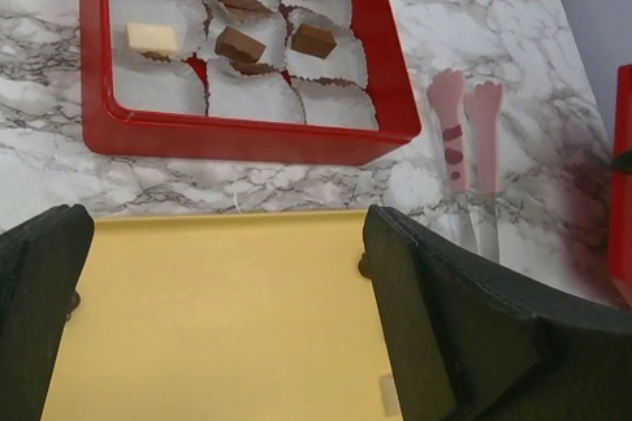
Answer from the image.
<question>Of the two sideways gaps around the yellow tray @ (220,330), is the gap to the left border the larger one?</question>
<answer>No.</answer>
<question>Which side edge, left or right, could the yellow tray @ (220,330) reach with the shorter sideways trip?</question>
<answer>Left.</answer>
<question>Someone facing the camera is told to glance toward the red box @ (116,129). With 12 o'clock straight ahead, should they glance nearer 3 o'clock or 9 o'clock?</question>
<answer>3 o'clock.</answer>
